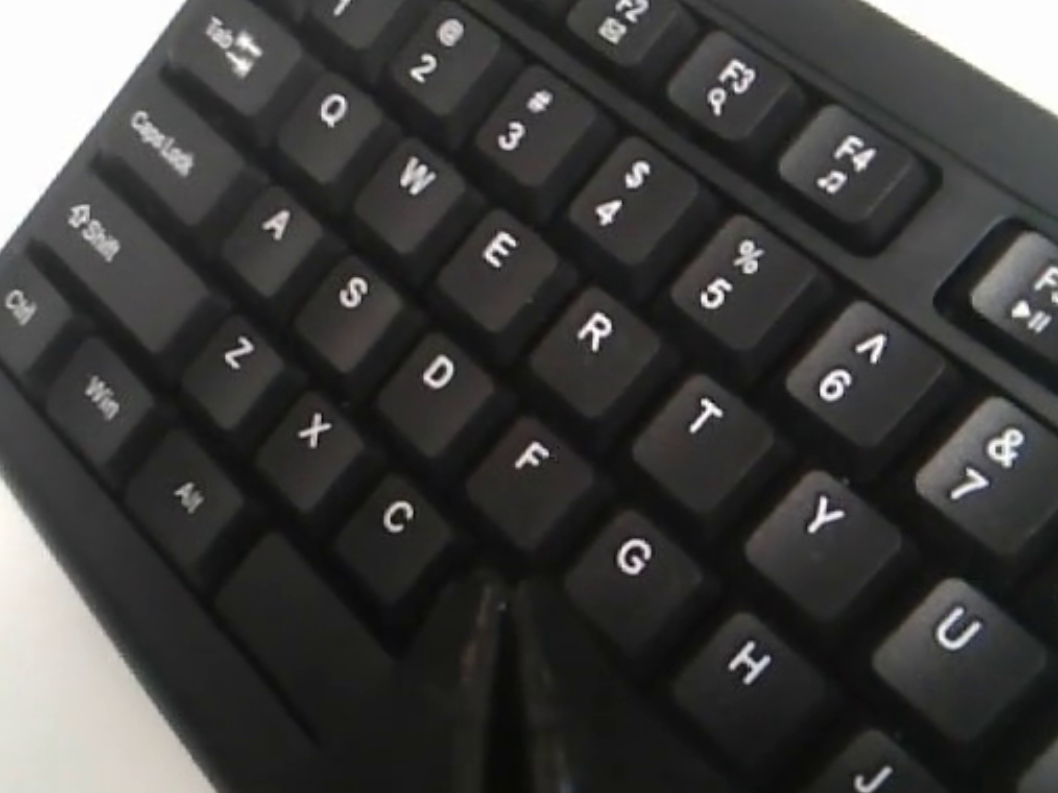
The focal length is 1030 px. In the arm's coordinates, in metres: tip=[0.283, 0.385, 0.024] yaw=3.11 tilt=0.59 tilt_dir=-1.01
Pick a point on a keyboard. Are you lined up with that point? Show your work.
Keyboard: pixel (514, 253)
Going straight down, the gripper lands at: (544, 694)
Offset right in the image ≈ -0.006 m
Offset up in the image ≈ 0.061 m
Image right, in the arm's axes = (cos(yaw), sin(yaw)) = (cos(3.11), sin(3.11)) = (-1.000, 0.032)
Image up, in the arm's axes = (-sin(yaw), cos(yaw)) = (-0.032, -1.000)
Move = offset right · image right + offset up · image up = -0.006 · (-1.000, 0.032) + 0.061 · (-0.032, -1.000) = (0.004, -0.061) m
New position = tip + move = (0.283, 0.385) + (0.004, -0.061) = (0.287, 0.324) m
Distance to move = √(0.004² + (-0.061)²) = 0.061 m
Lined up (within 0.02 m)? 0.061 ≥ 0.02, so no
